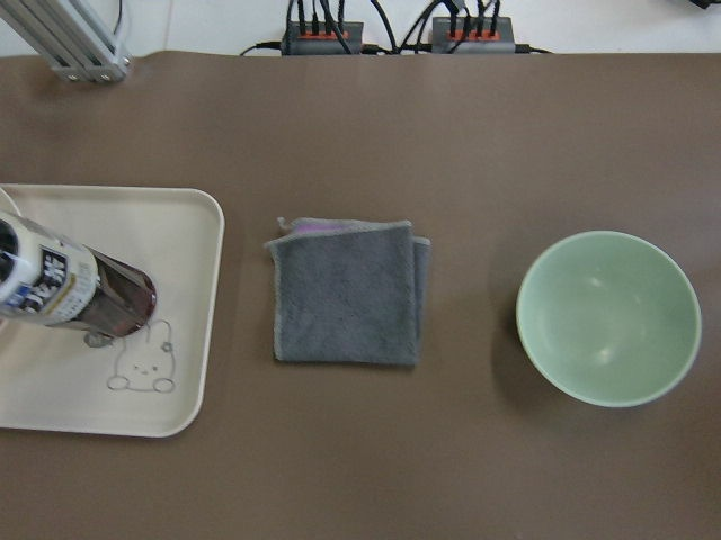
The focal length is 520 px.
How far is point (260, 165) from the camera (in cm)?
49.6
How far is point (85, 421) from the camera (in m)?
0.450
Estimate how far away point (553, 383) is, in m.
0.390
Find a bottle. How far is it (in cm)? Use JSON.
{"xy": [61, 284], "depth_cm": 34.6}
